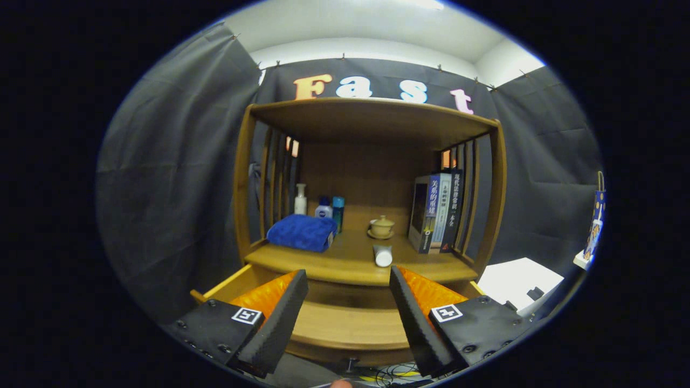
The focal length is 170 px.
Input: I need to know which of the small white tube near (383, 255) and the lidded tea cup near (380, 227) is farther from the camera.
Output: the lidded tea cup
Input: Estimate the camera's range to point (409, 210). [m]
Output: 0.648 metres
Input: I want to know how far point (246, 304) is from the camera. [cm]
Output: 7.4 centimetres
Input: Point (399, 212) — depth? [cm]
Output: 65.3 centimetres
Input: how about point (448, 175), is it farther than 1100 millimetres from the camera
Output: no
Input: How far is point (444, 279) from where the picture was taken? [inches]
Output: 12.4 inches
